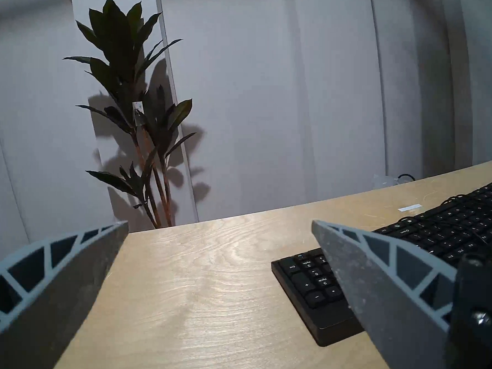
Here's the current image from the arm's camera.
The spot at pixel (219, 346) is 0 cm above the table.
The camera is 23 cm above the table.
